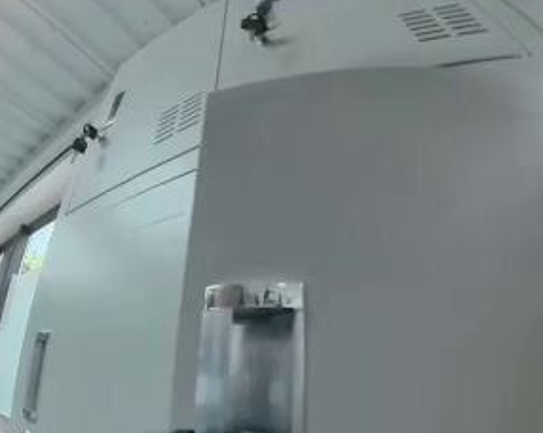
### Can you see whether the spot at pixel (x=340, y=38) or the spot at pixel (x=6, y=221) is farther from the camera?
The spot at pixel (x=6, y=221)

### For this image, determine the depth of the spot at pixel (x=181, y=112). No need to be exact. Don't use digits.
Thirteen inches

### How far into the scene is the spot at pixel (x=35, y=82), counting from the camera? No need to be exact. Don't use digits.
Sixty inches

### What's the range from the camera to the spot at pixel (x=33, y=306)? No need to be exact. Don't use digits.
Eleven inches

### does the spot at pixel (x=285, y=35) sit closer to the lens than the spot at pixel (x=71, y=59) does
Yes

